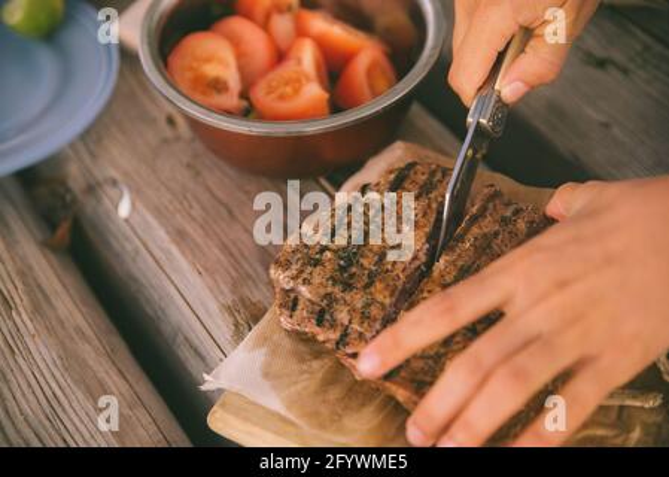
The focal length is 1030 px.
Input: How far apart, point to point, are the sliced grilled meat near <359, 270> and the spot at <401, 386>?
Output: 0.067 metres
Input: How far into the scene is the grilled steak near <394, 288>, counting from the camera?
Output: 0.520 metres
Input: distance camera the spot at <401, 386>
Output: 0.495 metres
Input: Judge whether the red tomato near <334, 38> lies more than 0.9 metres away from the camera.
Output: no
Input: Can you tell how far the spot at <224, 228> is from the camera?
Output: 0.615 metres
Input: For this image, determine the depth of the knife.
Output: 0.527 metres
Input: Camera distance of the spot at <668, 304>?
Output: 0.472 metres
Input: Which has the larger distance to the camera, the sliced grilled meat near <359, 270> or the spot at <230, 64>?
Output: the spot at <230, 64>
